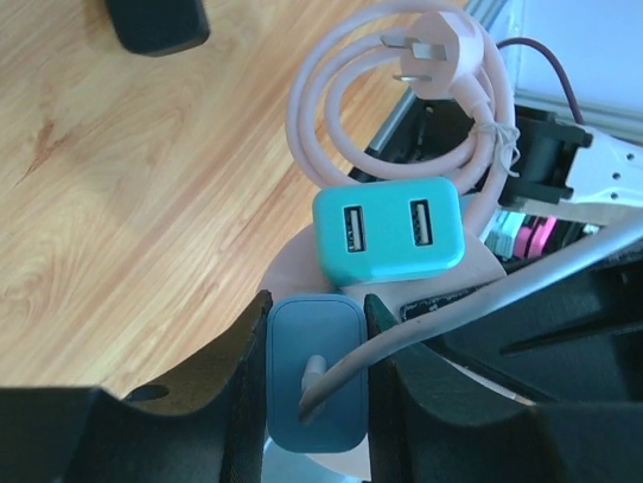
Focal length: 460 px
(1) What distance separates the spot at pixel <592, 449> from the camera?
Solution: Roughly 3.2 centimeters.
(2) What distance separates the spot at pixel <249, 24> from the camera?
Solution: Roughly 25.3 centimeters.
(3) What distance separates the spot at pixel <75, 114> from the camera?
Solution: Roughly 19.2 centimeters.
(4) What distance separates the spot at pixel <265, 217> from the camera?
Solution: Roughly 32.9 centimeters.
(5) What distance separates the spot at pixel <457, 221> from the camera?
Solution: Roughly 11.9 centimeters.
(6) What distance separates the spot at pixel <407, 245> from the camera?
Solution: Roughly 12.0 centimeters.
